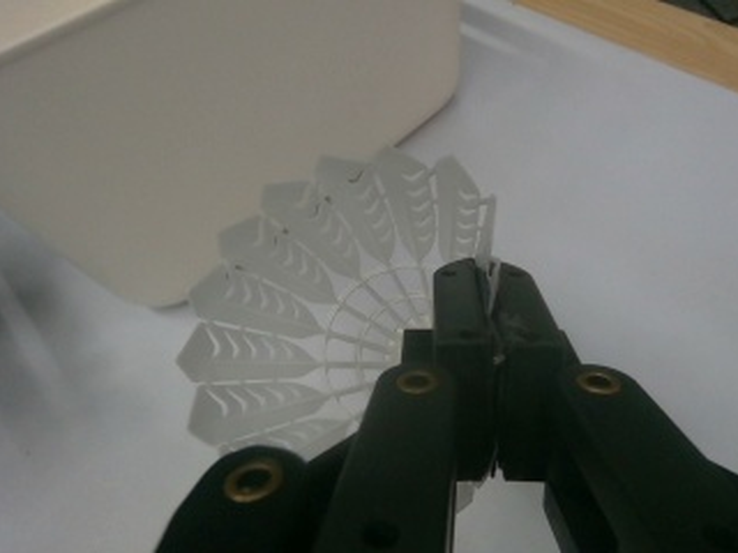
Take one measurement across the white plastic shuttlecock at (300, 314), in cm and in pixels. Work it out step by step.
Physical size ~ 10.0 cm
Edge pixels: (204, 439), (419, 162)
Size in the image = sqrt((419 - 204)**2 + (439 - 162)**2) = 351 px
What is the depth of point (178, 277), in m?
0.244
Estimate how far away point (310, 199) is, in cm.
15.4
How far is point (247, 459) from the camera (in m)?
0.060
